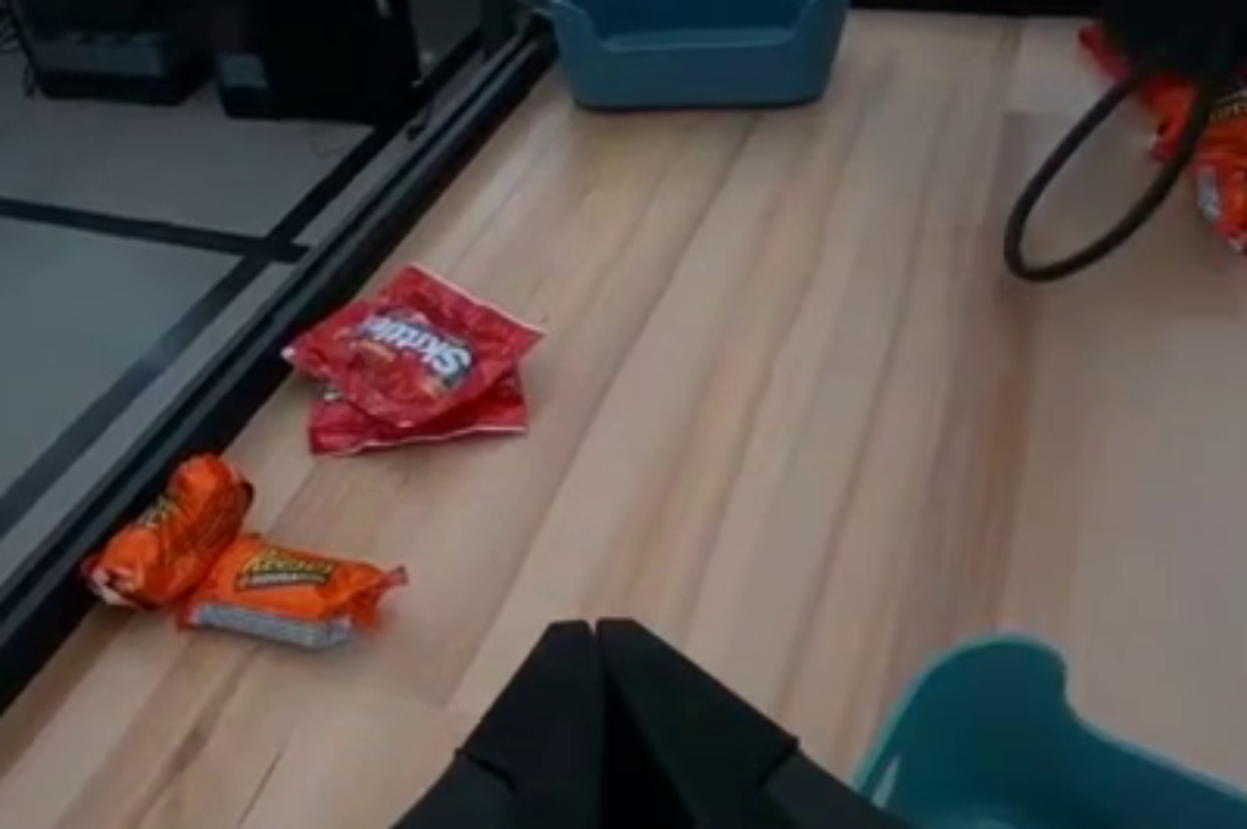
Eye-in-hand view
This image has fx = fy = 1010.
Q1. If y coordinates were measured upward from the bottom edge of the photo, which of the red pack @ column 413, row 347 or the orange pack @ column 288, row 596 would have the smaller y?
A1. the orange pack

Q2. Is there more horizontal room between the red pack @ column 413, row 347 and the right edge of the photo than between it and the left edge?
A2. yes

